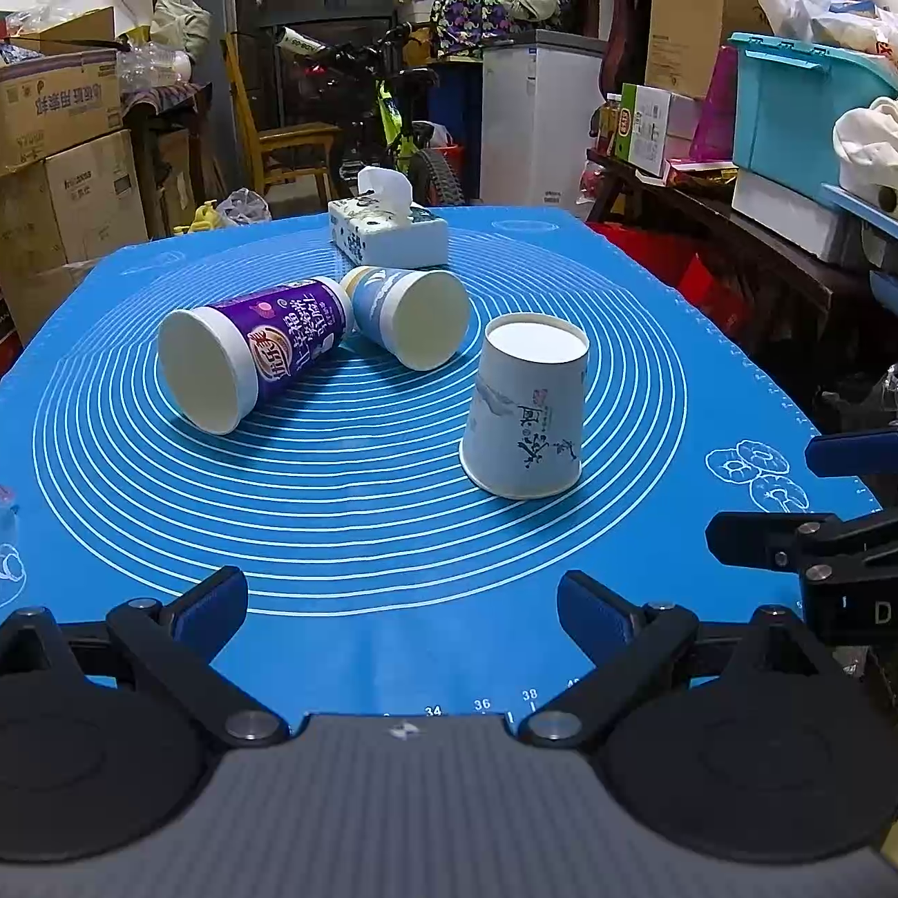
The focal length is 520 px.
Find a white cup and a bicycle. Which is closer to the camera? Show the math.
White cup: pixel (521, 441), depth ≈ 24.6 cm
Bicycle: pixel (368, 101), depth ≈ 138.2 cm
Comparison: 24.6 < 138.2
Answer: white cup
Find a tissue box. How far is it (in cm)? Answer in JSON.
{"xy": [368, 235], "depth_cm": 45.9}
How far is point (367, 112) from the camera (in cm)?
141.4
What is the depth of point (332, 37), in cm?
233.9
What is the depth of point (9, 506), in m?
0.251
